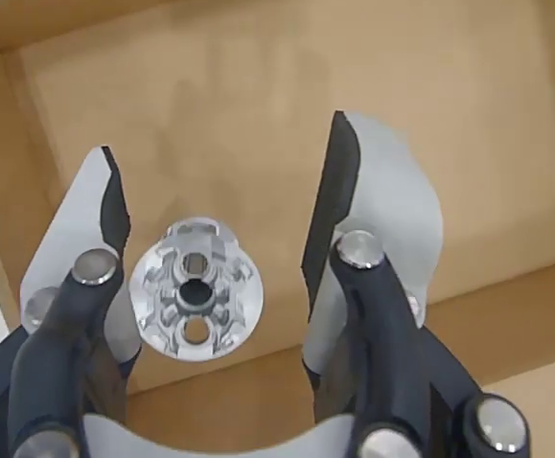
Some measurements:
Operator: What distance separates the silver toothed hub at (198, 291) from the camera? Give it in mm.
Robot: 202 mm.
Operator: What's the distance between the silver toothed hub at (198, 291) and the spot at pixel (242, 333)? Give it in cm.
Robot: 2.6 cm.
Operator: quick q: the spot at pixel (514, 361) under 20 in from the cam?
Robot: Yes.
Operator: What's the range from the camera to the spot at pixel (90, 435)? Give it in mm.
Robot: 67 mm.
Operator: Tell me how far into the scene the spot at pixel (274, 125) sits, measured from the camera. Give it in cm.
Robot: 23.1 cm.
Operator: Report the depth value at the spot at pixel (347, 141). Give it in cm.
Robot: 10.5 cm.
